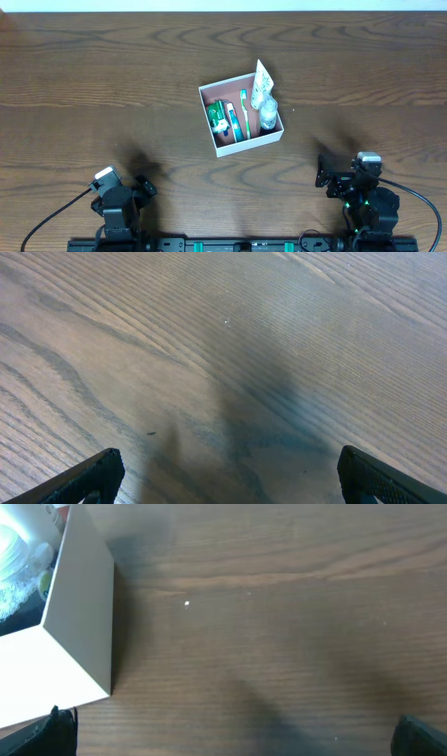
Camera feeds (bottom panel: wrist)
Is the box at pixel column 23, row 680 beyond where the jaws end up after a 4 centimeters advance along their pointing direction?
yes
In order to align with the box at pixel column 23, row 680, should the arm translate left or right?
left
